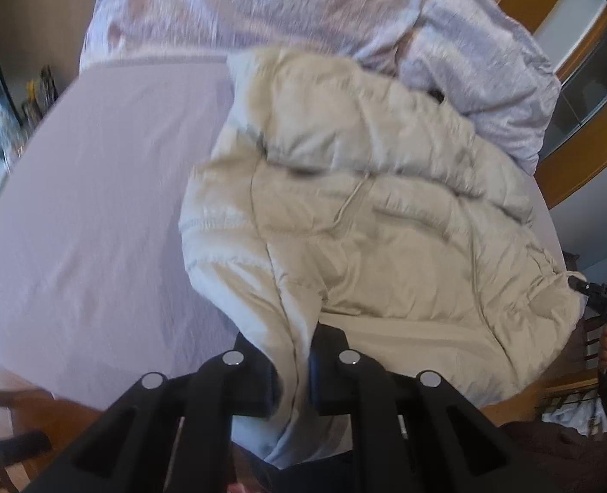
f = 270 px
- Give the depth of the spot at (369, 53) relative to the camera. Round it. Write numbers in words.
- thirty-eight centimetres
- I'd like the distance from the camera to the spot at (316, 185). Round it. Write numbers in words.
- twenty-three centimetres
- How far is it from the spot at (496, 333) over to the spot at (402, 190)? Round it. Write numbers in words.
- nineteen centimetres
